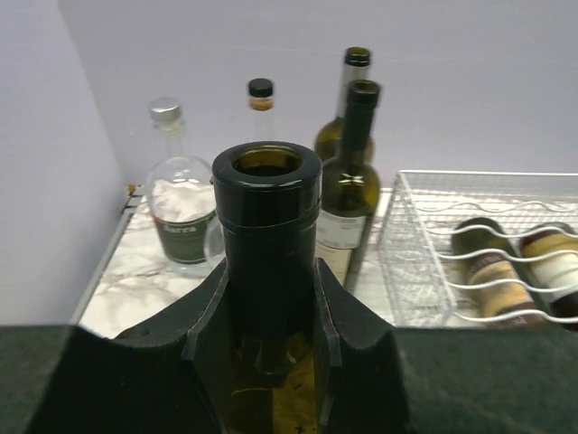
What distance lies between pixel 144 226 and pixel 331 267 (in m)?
0.34

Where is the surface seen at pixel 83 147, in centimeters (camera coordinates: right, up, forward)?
(-31.1, 10.9, 52.3)

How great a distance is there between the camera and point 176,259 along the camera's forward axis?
0.48 metres

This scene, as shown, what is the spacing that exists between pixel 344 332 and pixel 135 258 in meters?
0.52

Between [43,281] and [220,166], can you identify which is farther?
[43,281]

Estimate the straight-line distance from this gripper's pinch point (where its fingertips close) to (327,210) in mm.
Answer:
210

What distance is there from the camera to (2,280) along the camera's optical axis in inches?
14.65

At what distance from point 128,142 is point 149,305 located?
0.30 m

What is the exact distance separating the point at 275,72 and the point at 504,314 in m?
0.44

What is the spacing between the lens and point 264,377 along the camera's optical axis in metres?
0.12

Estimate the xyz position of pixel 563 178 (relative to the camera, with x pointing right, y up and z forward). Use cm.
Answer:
(49.2, 7.8, 63.5)

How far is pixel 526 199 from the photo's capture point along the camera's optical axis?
0.66m

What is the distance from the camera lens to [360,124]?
307 mm

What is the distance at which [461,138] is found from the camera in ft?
1.98

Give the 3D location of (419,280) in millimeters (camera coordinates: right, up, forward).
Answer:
(185, -86, 513)

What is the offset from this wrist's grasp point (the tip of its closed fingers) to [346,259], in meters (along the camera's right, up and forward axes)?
(0.067, -0.024, 0.243)

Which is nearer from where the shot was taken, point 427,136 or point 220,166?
point 220,166

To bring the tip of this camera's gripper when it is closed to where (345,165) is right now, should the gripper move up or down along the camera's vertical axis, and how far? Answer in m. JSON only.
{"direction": "up", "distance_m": 0.073}

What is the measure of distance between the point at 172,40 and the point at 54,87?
0.547 feet

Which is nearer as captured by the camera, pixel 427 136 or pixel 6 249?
pixel 6 249

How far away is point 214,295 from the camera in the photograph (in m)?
0.10

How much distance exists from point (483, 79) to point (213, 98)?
0.41 metres

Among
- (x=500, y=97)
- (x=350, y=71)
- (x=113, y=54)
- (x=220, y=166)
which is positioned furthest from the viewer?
(x=500, y=97)

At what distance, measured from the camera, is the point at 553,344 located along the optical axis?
0.108 feet

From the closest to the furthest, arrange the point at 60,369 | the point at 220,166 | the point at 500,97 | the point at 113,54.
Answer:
1. the point at 60,369
2. the point at 220,166
3. the point at 113,54
4. the point at 500,97

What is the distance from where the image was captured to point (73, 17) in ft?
1.56

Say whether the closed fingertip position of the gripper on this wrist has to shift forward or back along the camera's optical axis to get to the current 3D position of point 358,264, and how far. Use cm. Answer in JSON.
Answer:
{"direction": "forward", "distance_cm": 26.4}
